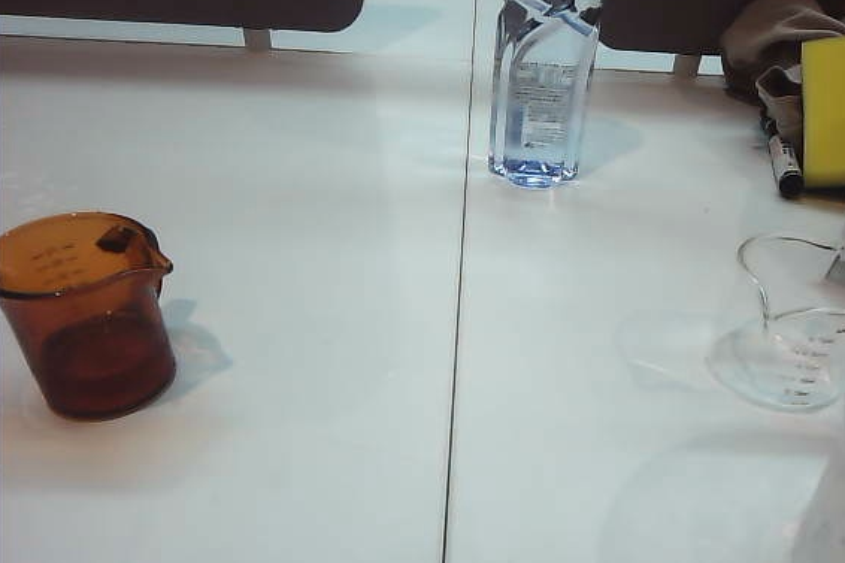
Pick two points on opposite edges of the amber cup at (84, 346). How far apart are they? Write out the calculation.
Actual size ≈ 8.2 cm
Edges: (81, 212), (87, 420)
Size in pixels = √((87 - 81)² + (420 - 212)²) = 208 px
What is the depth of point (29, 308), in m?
0.230
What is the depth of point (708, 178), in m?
0.472
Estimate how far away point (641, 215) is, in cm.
42.5
